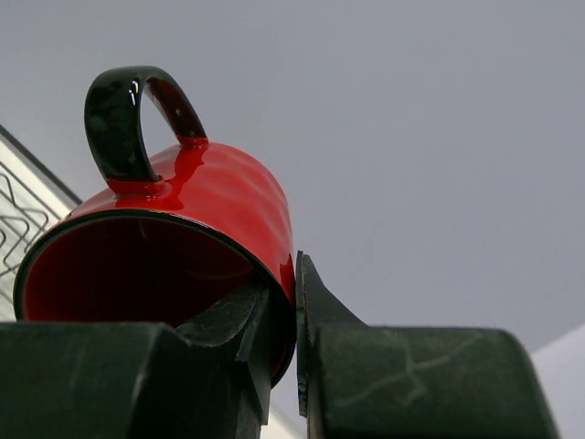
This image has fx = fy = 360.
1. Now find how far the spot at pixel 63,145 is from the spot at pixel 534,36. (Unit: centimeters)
67.6 cm
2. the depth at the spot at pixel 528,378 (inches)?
1.2 in
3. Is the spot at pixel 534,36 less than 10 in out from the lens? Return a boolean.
false
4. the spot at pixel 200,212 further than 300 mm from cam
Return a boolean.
false
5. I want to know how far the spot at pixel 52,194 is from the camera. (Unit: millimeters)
560 mm
